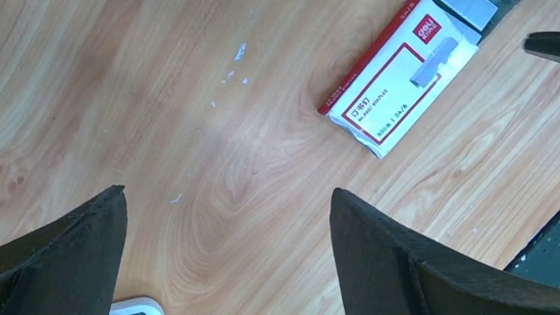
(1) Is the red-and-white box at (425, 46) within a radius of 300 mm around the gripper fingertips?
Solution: yes
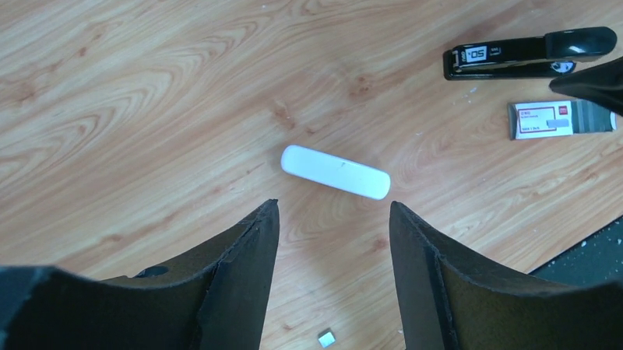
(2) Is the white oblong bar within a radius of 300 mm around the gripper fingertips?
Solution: yes
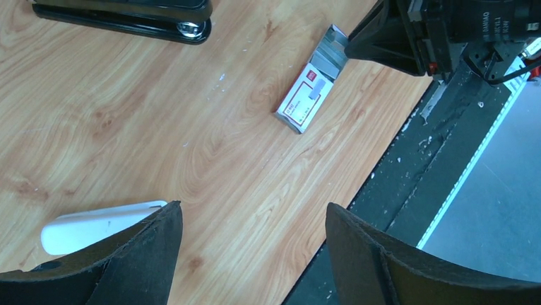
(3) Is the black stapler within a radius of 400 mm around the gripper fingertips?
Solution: yes
